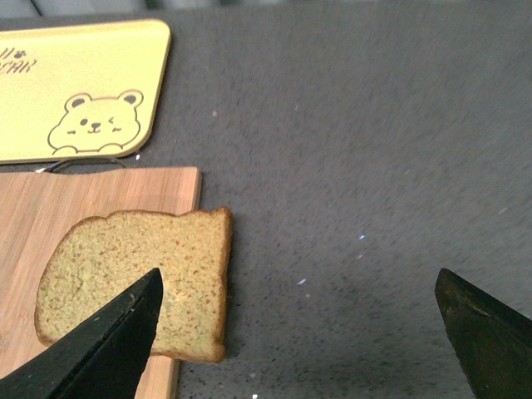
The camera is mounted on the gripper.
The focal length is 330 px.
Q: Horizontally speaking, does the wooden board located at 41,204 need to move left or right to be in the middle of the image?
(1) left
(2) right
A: (2)
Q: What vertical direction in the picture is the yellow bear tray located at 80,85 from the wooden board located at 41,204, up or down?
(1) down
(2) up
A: (2)
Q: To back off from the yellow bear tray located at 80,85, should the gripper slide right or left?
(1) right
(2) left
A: (1)
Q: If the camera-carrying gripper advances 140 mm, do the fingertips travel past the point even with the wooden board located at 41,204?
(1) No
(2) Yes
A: (1)
